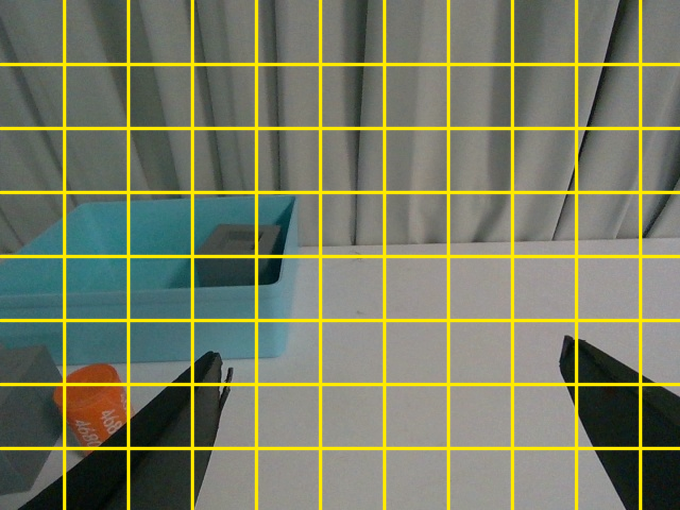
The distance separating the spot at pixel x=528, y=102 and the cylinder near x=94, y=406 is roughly 60.9 cm.
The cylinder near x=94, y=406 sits 32.9 cm from the camera.
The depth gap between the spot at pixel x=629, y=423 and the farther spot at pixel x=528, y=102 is 49.4 cm.
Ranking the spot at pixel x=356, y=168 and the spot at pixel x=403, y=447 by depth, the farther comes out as the spot at pixel x=356, y=168.
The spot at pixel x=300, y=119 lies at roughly 57.2 cm from the camera.
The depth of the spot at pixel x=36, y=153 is 60.7 cm.
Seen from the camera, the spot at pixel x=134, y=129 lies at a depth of 60.1 cm.
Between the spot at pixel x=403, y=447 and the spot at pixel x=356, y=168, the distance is 39.5 cm.
